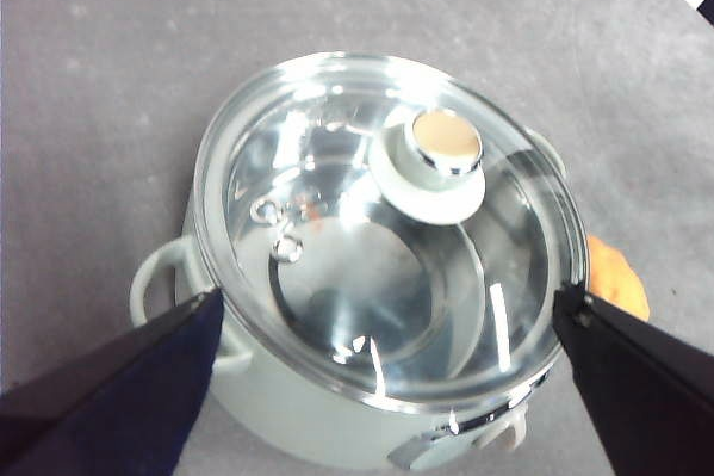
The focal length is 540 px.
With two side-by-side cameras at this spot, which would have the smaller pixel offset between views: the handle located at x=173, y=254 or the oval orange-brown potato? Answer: the oval orange-brown potato
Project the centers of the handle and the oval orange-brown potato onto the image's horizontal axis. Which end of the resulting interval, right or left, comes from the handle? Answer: left
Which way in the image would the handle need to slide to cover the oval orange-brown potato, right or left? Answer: right
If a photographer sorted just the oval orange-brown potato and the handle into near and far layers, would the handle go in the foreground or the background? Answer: the foreground
